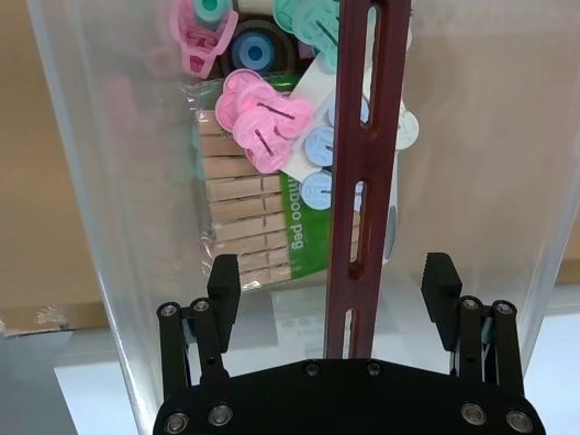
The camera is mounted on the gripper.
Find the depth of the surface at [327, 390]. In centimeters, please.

11.5cm

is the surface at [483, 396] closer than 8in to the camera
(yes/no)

yes

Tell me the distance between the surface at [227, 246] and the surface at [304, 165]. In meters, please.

0.078m

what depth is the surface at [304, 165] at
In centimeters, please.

27.4cm

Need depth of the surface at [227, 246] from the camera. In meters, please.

0.297m

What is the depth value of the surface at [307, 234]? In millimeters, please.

304mm

